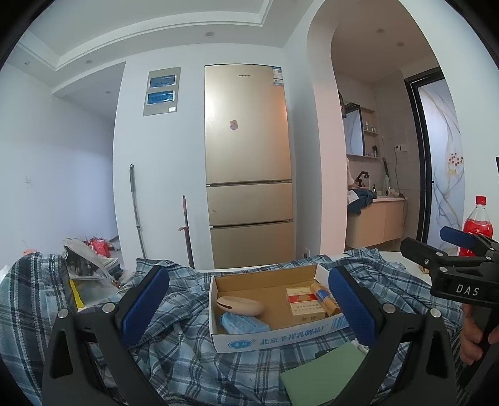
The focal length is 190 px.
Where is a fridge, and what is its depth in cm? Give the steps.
Pixel: (246, 138)
Endpoints: (206, 167), (290, 163)
Size in the image = √((290 - 206)² + (167 - 163)²) = 84 px
True size ≈ 51.2 cm
Depth = focal length × true size / size in the image = 190 × 51.2 / 84 = 115.8 cm
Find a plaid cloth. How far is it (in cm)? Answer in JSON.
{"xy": [175, 354], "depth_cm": 19.8}
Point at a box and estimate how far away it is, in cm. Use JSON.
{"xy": [265, 286], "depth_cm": 39.4}
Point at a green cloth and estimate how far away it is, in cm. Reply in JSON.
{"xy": [340, 361], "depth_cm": 14.8}
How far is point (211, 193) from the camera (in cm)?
109.7
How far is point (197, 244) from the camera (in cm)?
162.9
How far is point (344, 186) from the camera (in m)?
1.309
